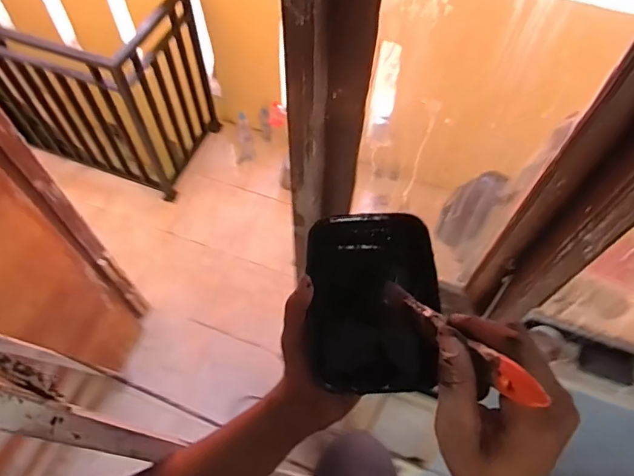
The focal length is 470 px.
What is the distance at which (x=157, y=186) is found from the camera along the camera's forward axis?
251.6 centimetres

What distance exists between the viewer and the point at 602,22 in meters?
0.487

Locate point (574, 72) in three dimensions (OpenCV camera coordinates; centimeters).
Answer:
(29.5, -18.9, 54.3)

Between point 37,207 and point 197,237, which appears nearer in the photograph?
point 37,207

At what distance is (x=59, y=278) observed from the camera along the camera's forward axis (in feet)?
4.705

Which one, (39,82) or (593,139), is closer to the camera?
(593,139)

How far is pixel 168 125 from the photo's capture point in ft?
7.762

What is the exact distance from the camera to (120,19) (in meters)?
2.359

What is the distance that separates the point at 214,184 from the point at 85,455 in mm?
1473

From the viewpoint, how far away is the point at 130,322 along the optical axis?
2053 mm

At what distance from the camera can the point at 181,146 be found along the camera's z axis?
8.207 feet

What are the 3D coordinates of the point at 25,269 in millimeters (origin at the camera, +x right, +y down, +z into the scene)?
(-798, 85, 1298)

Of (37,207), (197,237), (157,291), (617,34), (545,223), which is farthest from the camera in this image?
(197,237)

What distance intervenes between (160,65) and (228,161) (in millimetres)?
670

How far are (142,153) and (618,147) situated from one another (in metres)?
2.214

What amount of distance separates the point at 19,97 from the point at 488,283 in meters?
2.385

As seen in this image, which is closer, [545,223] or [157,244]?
[545,223]

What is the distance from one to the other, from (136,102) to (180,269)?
784 mm

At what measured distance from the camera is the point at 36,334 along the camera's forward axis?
140.6cm

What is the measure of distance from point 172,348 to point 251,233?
0.785 metres

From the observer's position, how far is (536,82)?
57.2cm

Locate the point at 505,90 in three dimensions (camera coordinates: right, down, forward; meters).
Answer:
(0.236, -0.185, 0.595)

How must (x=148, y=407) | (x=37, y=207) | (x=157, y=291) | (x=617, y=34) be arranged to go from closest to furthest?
(x=617, y=34), (x=37, y=207), (x=148, y=407), (x=157, y=291)
